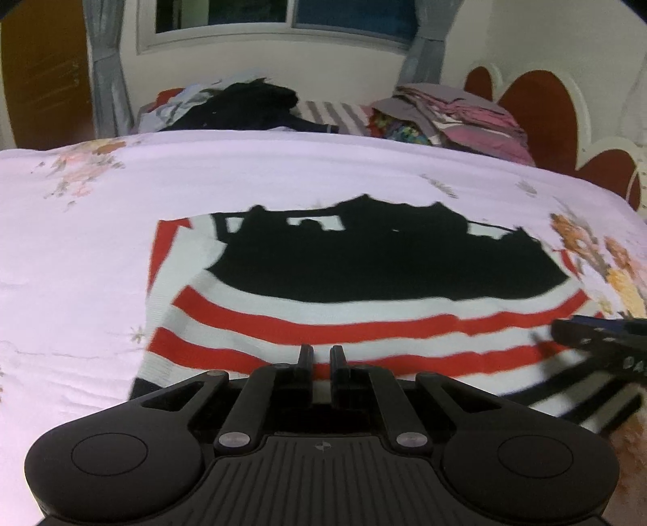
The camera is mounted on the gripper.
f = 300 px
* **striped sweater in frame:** yes
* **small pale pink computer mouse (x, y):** not visible
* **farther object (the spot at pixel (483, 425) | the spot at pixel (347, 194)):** the spot at pixel (347, 194)
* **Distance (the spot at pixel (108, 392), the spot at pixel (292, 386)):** 15.7 centimetres
